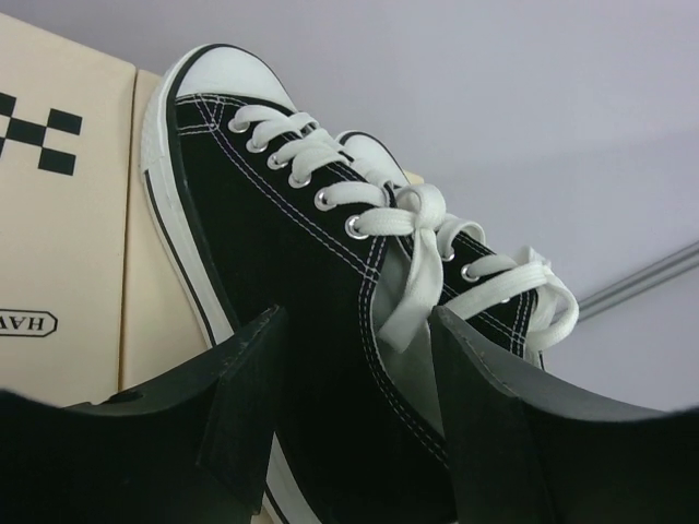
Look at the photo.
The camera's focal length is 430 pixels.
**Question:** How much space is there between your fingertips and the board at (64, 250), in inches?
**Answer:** 4.6 inches

